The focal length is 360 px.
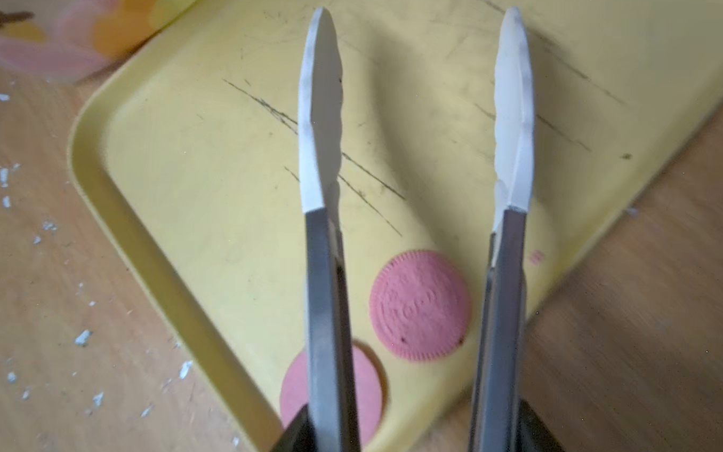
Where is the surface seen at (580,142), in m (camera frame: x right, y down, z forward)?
(0.097, -0.034, 0.146)

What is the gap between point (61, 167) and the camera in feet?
0.70

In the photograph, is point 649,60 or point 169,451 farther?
point 169,451

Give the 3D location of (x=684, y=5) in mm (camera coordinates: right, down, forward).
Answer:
(149, -95, 145)

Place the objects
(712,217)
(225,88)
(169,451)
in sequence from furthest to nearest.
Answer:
(225,88)
(169,451)
(712,217)

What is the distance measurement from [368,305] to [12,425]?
176mm

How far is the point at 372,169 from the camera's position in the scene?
16.8 centimetres

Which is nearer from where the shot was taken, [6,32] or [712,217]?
[712,217]

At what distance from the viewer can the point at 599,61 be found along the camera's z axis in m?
0.15

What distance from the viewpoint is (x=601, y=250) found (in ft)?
0.45

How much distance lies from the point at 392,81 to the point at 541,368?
0.14 metres

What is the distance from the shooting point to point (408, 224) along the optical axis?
15.9 centimetres

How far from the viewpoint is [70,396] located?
18.7 cm

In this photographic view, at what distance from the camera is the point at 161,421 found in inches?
6.82

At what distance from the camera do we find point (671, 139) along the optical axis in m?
0.14

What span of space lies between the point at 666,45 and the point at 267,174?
7.61 inches

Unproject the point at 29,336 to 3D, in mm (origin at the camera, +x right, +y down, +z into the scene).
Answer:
(-160, 50, 198)

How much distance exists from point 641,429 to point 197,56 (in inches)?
10.27

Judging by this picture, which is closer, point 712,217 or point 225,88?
point 712,217

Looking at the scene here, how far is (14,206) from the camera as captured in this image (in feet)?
0.71

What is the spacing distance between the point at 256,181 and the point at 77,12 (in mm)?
103

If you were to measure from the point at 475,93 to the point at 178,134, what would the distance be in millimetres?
152

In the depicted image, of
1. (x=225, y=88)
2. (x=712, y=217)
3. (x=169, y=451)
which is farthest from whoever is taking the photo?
(x=225, y=88)
